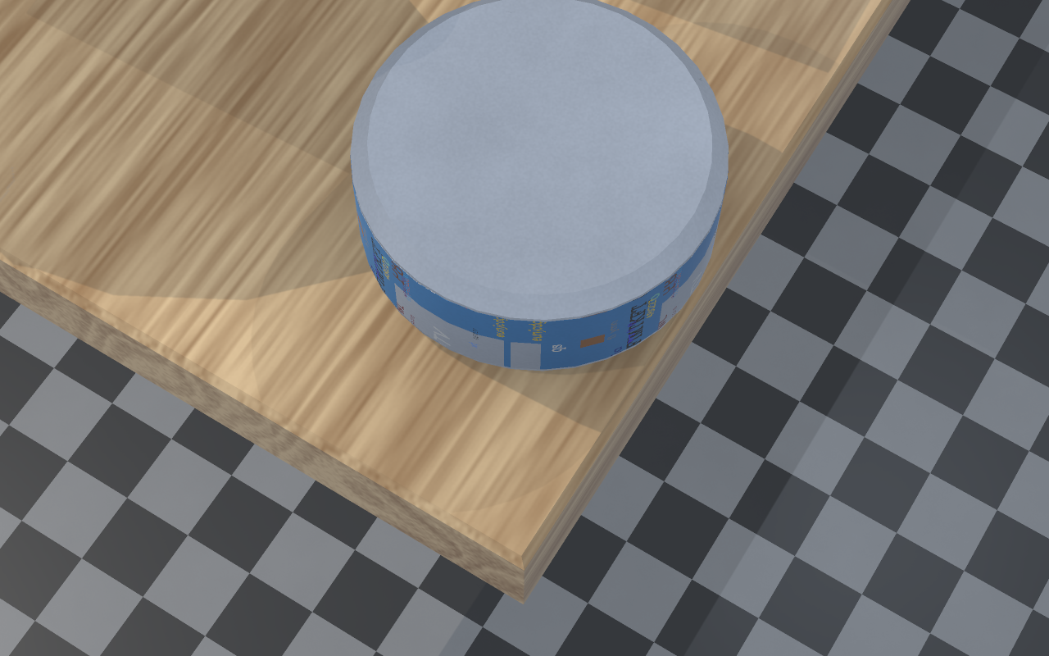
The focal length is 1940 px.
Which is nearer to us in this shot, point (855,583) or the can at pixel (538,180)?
The can at pixel (538,180)
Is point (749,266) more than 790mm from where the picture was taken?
Yes
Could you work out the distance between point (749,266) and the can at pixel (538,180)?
836mm
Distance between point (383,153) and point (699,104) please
72mm
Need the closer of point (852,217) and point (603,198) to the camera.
Point (603,198)
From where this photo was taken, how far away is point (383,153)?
430mm
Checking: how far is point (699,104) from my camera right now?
436mm
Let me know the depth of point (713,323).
1233mm
